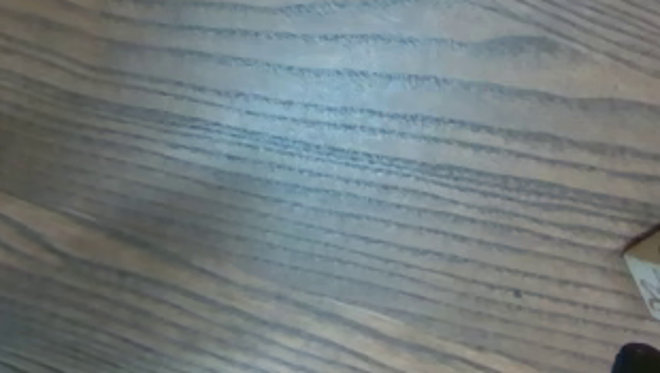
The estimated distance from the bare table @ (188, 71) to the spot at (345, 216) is 7.7 cm.
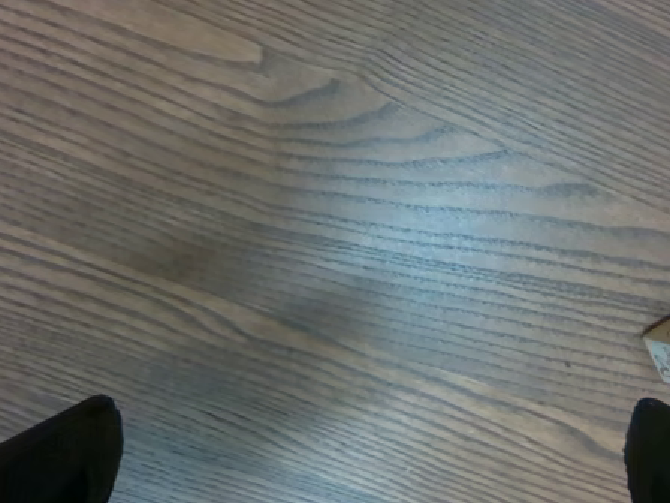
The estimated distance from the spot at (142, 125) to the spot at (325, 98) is 8.9 cm.
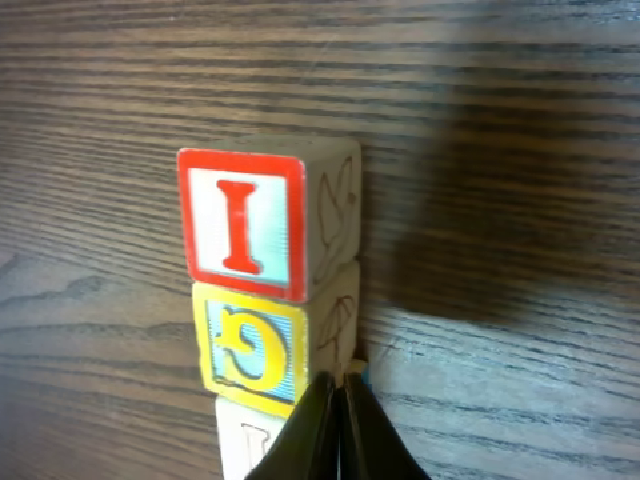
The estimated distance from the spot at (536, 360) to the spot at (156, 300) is 12.0 cm.
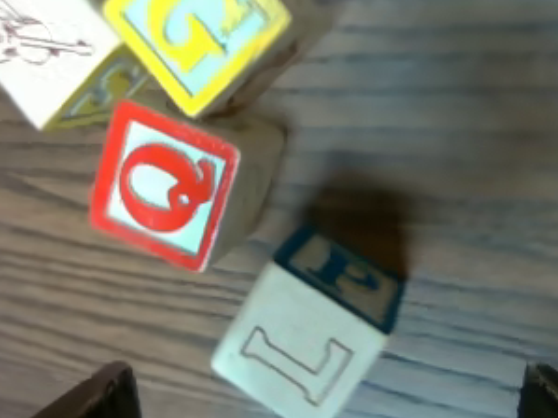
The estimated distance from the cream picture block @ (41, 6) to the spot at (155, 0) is 2.7 cm.
